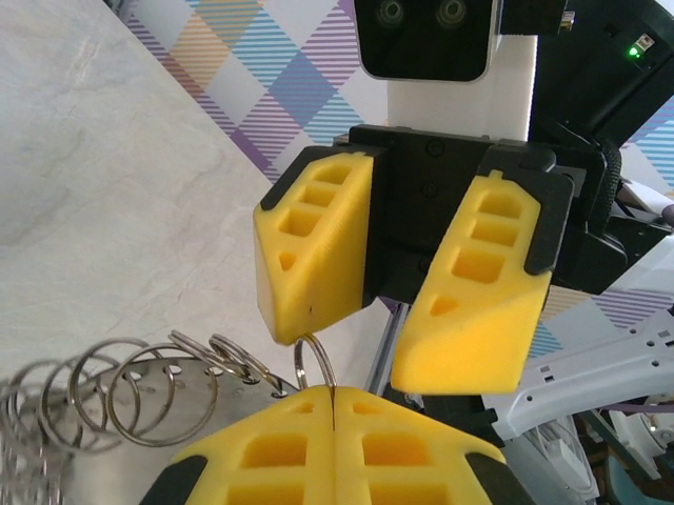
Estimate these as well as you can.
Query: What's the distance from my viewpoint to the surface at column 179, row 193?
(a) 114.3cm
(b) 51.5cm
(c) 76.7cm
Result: (b) 51.5cm
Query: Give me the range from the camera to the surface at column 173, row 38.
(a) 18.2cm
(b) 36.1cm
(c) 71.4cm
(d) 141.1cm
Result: (c) 71.4cm
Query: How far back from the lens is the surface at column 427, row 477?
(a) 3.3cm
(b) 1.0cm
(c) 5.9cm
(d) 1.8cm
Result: (c) 5.9cm
